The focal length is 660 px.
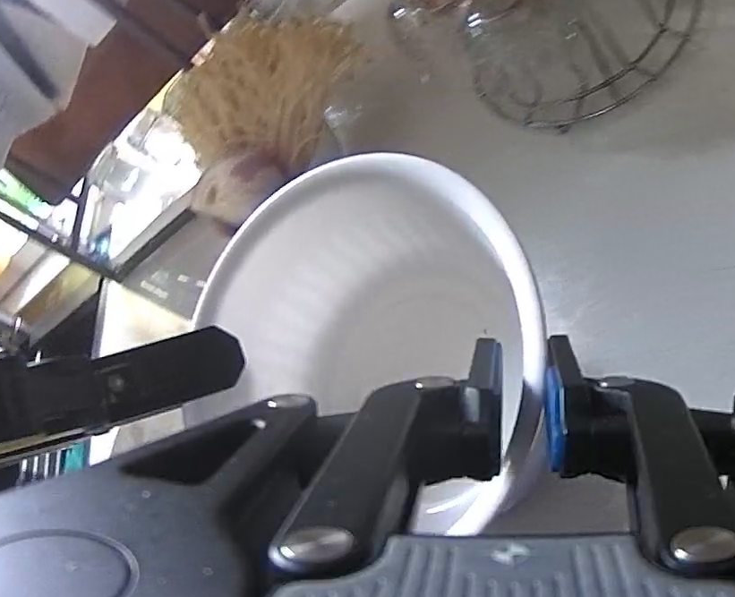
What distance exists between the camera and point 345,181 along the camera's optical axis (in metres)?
0.171

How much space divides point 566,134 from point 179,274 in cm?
40.9

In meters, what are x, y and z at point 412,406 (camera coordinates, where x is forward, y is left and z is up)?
(0.095, -0.006, -0.016)

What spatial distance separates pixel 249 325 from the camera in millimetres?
197

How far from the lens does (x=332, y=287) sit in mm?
194

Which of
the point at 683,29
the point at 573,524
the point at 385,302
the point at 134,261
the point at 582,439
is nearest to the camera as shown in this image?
the point at 582,439

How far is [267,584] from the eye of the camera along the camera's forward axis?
0.058m

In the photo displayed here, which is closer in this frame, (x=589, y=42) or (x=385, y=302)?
(x=385, y=302)

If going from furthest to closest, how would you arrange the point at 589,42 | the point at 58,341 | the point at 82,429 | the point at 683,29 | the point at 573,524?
1. the point at 58,341
2. the point at 589,42
3. the point at 683,29
4. the point at 573,524
5. the point at 82,429

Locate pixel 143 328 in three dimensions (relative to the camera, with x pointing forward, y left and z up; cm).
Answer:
(65.2, 23.0, -3.6)

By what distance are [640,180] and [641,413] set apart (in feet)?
0.934

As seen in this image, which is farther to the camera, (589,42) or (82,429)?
(589,42)

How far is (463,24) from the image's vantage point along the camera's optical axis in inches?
13.47

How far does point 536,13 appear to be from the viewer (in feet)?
1.035

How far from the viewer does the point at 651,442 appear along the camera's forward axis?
0.251ft

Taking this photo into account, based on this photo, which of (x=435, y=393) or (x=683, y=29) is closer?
(x=435, y=393)

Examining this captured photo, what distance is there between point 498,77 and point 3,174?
2.032 feet

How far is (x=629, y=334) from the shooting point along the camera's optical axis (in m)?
0.310

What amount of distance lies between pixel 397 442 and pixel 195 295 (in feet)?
1.791

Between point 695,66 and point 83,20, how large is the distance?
45.8 centimetres

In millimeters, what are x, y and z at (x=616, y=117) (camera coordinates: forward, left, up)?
(361, -146, 106)

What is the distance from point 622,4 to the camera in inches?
14.93

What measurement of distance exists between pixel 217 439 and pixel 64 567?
3.5 cm
